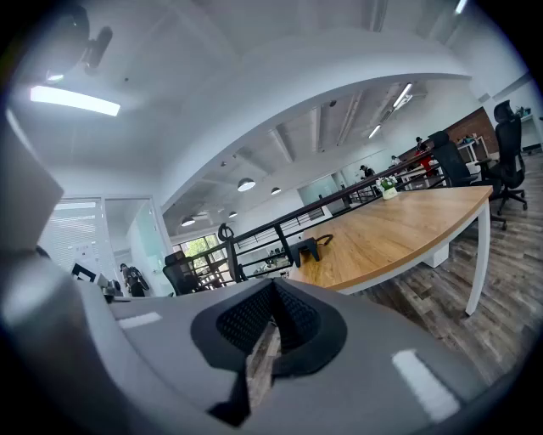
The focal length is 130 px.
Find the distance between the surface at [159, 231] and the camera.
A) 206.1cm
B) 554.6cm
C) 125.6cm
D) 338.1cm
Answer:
A
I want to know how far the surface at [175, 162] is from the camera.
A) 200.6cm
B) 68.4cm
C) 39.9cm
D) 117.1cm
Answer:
A
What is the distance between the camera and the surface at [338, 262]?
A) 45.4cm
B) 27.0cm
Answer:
A
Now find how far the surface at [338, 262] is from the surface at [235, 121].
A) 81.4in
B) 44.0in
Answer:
A
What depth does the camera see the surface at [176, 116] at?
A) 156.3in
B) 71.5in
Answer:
B
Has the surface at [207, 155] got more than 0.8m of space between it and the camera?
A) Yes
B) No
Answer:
A
